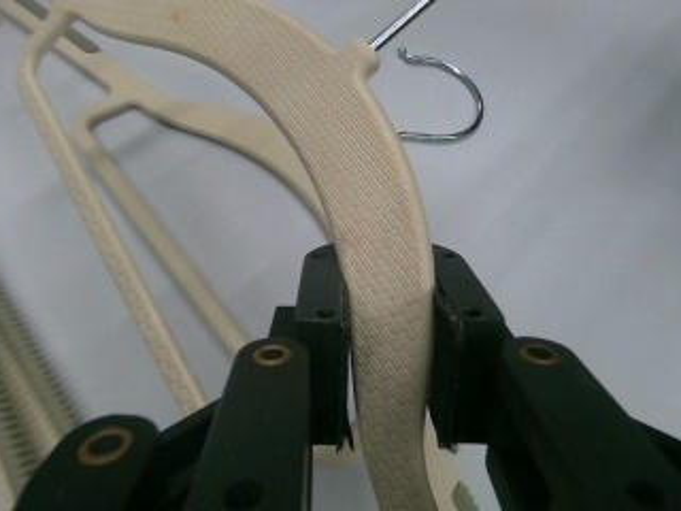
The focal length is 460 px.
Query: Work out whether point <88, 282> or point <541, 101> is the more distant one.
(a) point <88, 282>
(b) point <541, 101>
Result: b
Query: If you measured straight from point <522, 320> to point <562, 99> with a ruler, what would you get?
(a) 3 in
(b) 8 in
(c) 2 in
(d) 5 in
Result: d
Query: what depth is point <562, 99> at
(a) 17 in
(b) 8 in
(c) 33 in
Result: b
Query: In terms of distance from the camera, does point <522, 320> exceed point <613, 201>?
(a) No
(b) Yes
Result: a
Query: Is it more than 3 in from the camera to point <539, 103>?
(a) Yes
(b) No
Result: a
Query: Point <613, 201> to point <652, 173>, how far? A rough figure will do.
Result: 1 in
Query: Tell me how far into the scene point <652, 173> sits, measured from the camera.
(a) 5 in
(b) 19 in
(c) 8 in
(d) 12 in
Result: c
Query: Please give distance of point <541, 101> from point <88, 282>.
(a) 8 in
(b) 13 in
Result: a
